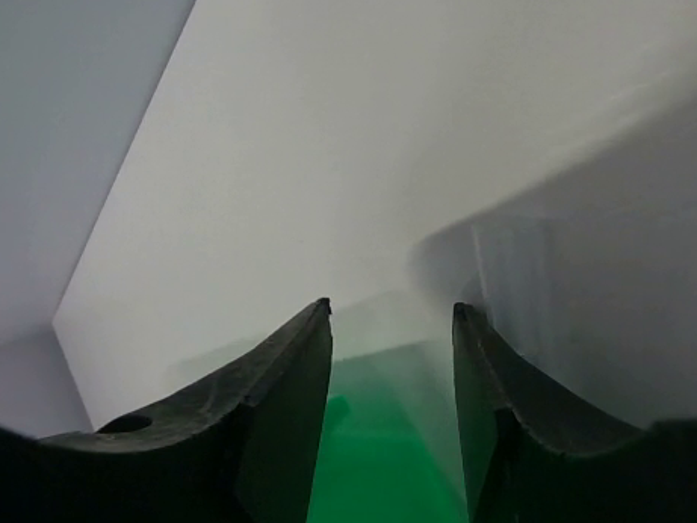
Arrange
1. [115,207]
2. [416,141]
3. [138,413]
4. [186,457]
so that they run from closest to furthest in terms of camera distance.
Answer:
[186,457], [138,413], [416,141], [115,207]

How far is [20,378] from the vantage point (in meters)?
0.800

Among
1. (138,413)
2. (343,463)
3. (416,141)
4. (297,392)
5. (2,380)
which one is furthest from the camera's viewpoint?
(2,380)

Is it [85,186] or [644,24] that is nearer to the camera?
[644,24]

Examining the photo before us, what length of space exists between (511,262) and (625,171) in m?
0.035

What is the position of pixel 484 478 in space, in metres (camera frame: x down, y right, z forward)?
(0.031, 0.020, 0.085)

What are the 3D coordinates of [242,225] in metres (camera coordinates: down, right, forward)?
(-0.014, -0.041, 0.237)

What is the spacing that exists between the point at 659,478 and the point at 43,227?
1.369ft

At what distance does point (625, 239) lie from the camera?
0.104 metres

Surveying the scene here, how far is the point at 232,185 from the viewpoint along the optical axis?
0.768ft

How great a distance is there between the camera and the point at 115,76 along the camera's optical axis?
24.6 cm

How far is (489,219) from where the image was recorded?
0.428 feet

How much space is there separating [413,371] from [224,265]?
0.393 ft

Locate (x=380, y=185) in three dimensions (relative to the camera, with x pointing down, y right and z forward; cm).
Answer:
(-2.0, 0.9, 15.9)

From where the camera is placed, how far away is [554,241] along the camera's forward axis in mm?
118

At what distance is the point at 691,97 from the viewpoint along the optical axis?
87 mm

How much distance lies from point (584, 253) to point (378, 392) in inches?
3.81

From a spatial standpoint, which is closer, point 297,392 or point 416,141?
point 297,392

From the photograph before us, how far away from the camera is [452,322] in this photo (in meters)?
0.145

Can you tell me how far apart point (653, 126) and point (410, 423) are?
0.388 ft

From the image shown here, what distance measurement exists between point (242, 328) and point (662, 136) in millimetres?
208

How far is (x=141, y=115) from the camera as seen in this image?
0.292 m

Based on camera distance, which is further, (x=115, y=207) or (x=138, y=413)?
(x=115, y=207)
